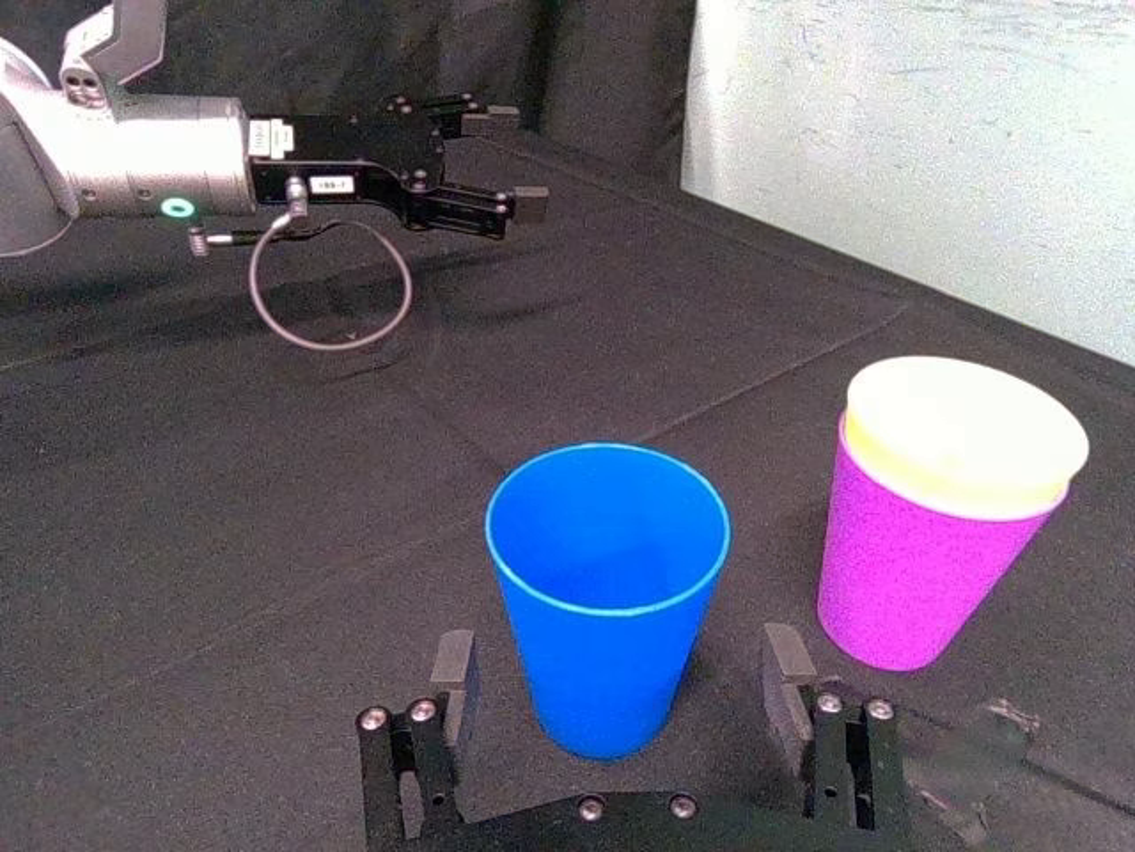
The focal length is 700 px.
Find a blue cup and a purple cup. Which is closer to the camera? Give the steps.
Blue cup: pixel (609, 533), depth ≈ 22.5 cm
Purple cup: pixel (912, 568), depth ≈ 20.2 cm
Compare the depths: 20.2 < 22.5
Closer: purple cup
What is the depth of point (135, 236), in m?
0.55
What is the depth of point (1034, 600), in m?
0.27
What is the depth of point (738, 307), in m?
0.46
